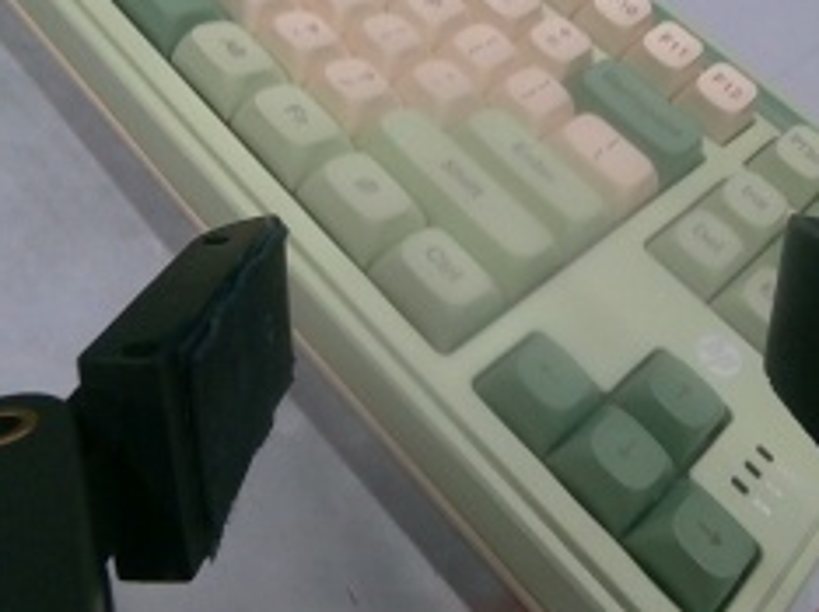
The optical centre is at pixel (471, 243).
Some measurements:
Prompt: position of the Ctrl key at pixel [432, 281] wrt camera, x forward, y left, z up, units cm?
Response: (14.5, 0.7, -0.7)

